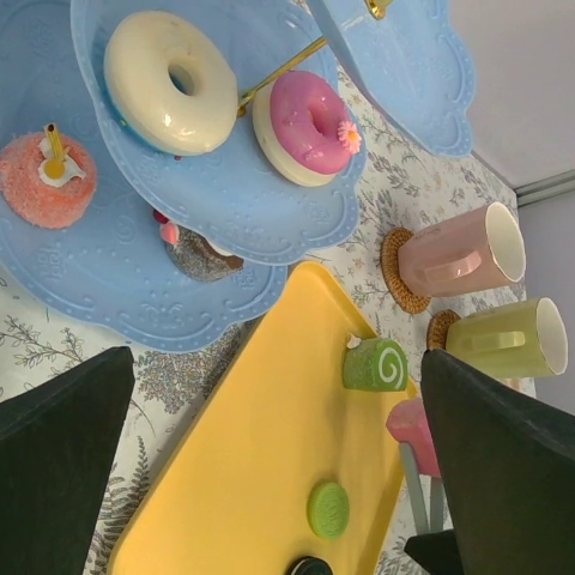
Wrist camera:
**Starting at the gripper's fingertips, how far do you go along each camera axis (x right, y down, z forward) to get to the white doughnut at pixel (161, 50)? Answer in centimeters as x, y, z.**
(-5.2, -12.5, 7.5)

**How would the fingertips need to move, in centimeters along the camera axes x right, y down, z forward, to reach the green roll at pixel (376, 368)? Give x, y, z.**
(8.3, 4.7, 30.5)

